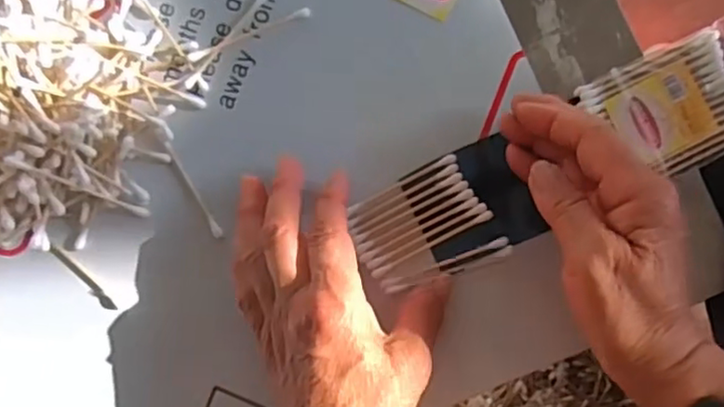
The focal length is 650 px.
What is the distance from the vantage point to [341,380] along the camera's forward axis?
11.62 inches

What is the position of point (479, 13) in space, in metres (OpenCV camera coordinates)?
(0.066, -0.105, 0.360)

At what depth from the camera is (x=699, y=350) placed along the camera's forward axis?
0.843 ft

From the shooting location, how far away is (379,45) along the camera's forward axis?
37.3cm

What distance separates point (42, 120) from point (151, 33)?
0.254 feet

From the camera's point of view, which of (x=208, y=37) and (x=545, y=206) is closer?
(x=545, y=206)

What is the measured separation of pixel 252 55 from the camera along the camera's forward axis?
38.7 cm

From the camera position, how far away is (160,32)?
39.6cm

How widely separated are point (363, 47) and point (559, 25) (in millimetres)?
109

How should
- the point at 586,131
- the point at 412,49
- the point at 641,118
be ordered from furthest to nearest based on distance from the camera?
the point at 412,49 > the point at 641,118 > the point at 586,131

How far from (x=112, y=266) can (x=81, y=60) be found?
114mm

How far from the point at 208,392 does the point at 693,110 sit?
0.300m

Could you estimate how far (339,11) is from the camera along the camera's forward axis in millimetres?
376

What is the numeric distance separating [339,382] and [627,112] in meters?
0.197

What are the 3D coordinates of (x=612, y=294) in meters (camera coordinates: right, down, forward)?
(0.103, 0.037, 0.257)

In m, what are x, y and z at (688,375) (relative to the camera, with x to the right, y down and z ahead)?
(0.133, 0.070, 0.249)

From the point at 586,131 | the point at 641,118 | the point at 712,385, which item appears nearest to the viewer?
the point at 712,385

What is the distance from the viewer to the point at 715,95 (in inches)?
12.25

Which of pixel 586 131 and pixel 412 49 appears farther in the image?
pixel 412 49

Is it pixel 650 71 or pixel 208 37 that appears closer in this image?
pixel 650 71

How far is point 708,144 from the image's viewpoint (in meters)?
0.313

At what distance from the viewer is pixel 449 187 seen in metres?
0.351

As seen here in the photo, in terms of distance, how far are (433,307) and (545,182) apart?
0.286ft
